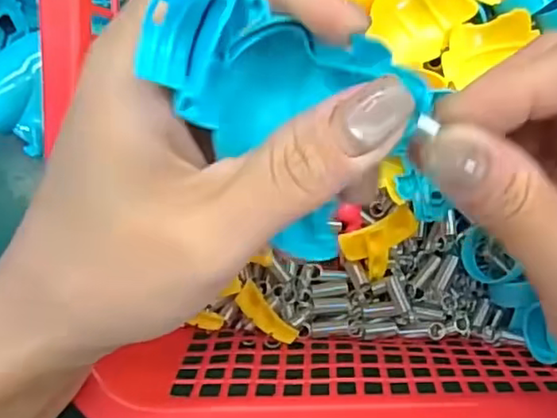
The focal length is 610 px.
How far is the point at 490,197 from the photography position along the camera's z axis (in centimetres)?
15.3

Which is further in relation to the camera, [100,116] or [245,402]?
[245,402]

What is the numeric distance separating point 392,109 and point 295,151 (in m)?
0.024

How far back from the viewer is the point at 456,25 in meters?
0.242

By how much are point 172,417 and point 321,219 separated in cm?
9.6

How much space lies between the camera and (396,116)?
137mm

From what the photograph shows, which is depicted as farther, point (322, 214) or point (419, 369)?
point (419, 369)

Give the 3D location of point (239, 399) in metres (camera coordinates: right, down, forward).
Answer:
(-0.013, 0.067, 0.217)

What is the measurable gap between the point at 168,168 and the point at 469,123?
0.242ft

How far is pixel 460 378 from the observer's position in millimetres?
220

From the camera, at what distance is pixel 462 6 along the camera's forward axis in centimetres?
23.9

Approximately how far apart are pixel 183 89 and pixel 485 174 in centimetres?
7.6

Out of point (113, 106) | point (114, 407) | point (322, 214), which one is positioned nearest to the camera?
point (113, 106)

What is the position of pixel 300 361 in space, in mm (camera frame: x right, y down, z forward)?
(9, 59, 236)

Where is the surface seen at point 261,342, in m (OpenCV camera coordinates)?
(-0.006, 0.054, 0.249)

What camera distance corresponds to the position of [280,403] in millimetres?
216

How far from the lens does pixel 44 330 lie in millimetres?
162

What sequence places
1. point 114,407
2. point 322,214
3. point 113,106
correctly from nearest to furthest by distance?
point 113,106
point 322,214
point 114,407

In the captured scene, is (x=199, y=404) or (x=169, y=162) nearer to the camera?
(x=169, y=162)

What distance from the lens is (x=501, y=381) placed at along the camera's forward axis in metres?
0.218

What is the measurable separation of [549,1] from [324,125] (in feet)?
0.482

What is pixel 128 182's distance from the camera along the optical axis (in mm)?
146

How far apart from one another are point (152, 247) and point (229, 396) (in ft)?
0.307
